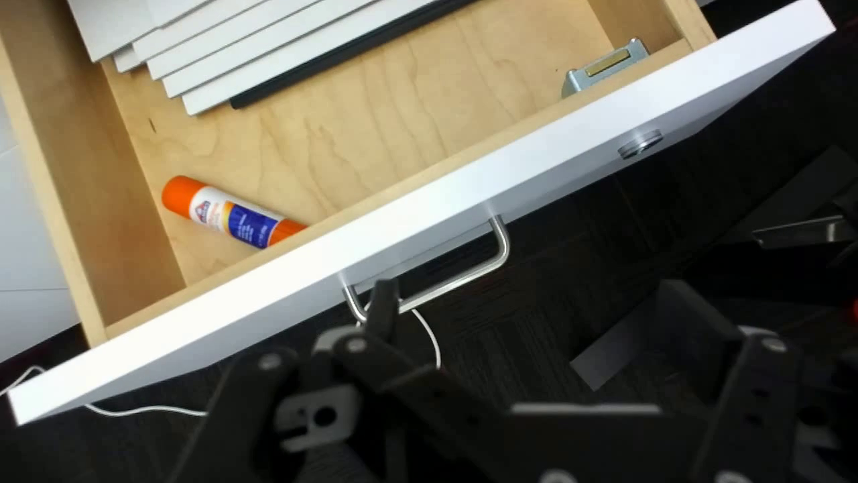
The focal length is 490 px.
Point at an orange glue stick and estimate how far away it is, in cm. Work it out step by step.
Pixel: (232, 212)
Endpoints: (224, 232), (238, 198)
Size in pixels = √((238 − 224)² + (232 − 198)²) = 37 px
Real size ≈ 2.4 cm
Depth = focal length × real size / size in pixels = 490 × 2.4 / 37 = 31.8 cm
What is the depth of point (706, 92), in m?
0.213
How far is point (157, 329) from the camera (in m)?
0.240
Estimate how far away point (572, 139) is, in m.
0.221
